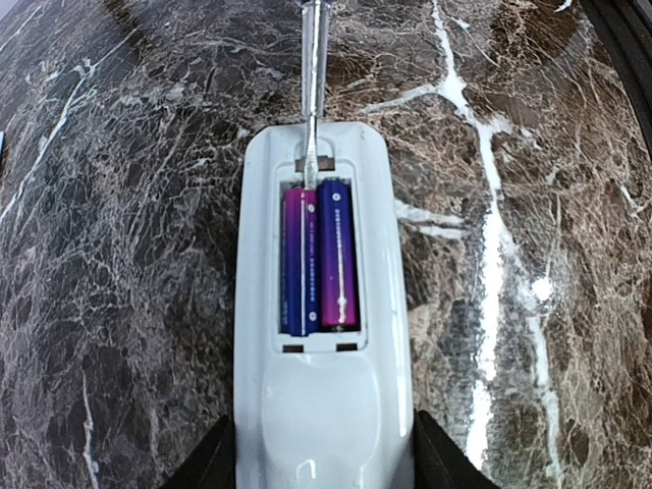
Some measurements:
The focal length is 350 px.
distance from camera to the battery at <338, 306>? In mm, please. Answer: 92 mm.
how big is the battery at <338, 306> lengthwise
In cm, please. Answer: 4.4 cm.
